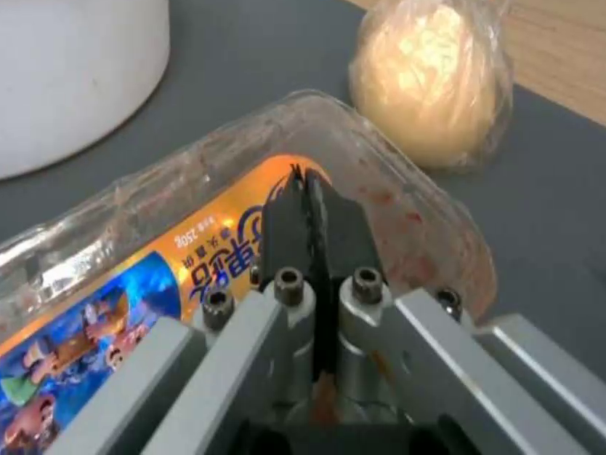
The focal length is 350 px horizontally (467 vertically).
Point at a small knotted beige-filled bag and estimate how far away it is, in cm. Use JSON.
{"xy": [434, 76], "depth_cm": 17.3}
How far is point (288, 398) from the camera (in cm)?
9.2
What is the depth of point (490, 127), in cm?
18.0
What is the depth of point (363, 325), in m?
0.087
